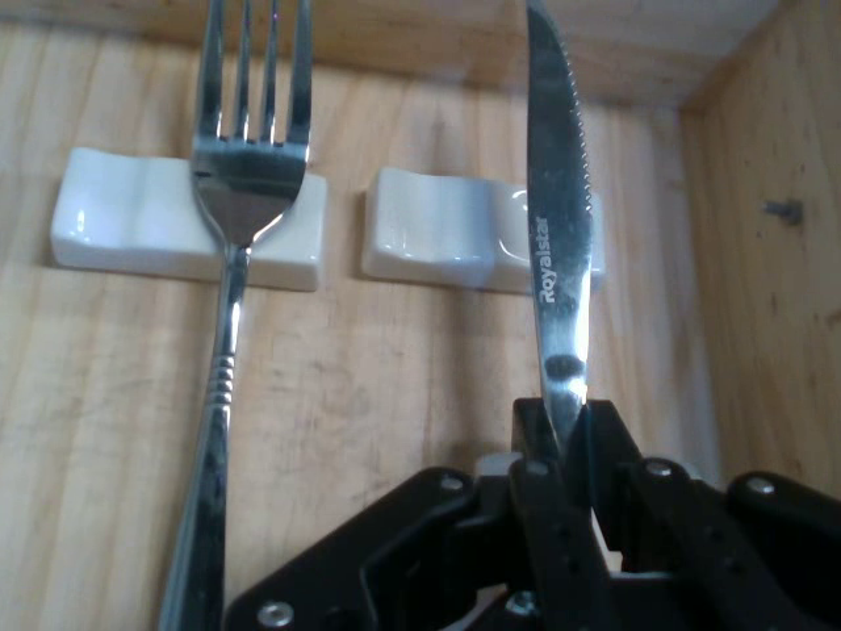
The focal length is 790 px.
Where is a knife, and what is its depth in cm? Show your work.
Position in the image: (559, 180)
Edge pixels: (528, 232), (591, 228)
Size in the image = √((591 − 528)² + (232 − 228)²) = 63 px
Real size ≈ 1.4 cm
Distance from the camera = focal length × real size ÷ size in the image = 790 × 1.4 ÷ 63 = 17.6 cm
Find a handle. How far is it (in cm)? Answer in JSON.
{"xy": [193, 597], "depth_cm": 19.1}
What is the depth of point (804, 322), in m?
0.221
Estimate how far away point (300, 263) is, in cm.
23.0
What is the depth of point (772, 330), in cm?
23.4
